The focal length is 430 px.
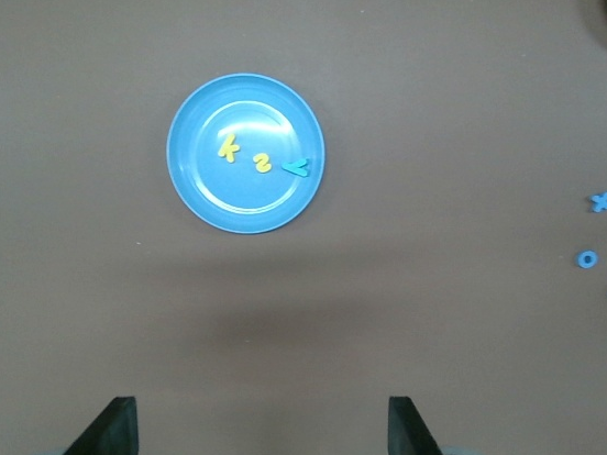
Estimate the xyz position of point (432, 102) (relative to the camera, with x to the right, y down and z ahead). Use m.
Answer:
(0.167, -0.162, 0.564)

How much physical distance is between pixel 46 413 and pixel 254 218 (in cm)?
42.7

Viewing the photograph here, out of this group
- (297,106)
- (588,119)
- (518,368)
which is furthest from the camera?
(518,368)

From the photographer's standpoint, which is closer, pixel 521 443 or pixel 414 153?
pixel 414 153

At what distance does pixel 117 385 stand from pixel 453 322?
1.622 feet

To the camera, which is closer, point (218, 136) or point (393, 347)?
point (218, 136)

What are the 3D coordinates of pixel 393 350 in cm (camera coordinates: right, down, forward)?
(12.9, 17.7, 61.1)

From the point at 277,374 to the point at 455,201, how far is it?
0.348 metres

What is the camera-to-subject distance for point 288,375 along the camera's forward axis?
24.00 inches

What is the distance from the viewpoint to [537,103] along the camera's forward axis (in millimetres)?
570

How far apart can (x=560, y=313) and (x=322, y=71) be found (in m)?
0.477

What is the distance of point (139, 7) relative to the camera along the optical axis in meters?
0.529

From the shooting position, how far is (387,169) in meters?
0.574

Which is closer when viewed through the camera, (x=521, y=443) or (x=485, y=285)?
(x=485, y=285)

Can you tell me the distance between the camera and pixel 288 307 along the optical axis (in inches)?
23.41

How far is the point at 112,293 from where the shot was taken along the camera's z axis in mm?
581

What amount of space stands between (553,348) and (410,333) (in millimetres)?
215

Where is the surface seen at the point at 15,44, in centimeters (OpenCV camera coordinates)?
(-36.1, -22.9, 52.9)

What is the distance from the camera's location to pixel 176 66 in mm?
542

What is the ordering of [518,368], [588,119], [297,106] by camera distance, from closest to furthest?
[297,106], [588,119], [518,368]

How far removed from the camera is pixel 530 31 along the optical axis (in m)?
0.556

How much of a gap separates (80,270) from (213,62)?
33.2cm

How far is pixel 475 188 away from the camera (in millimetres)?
583
